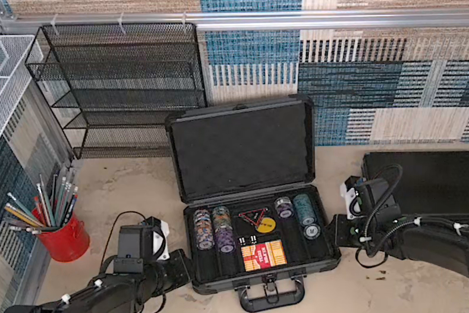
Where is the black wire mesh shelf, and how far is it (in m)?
(86, 66), 1.062 m
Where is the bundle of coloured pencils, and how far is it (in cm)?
(53, 206), 98.1 cm
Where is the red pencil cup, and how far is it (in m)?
(73, 237), 0.966 m
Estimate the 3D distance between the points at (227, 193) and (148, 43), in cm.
38.6
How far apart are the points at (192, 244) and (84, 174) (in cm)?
41.3
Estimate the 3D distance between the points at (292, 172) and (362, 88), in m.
0.292
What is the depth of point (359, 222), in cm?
88.5
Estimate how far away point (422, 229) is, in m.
0.703
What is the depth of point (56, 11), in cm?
94.7
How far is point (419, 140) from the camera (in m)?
1.272
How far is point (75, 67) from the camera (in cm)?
106.7
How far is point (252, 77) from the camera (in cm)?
110.2
